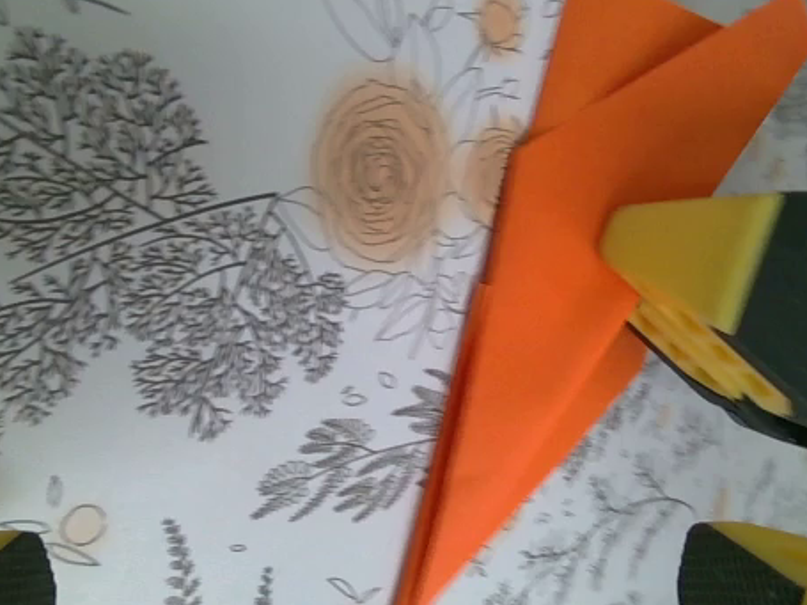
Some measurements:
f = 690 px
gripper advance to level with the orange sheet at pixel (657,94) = 13.1 cm
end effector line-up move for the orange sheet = 8.4 cm right and 4.0 cm up
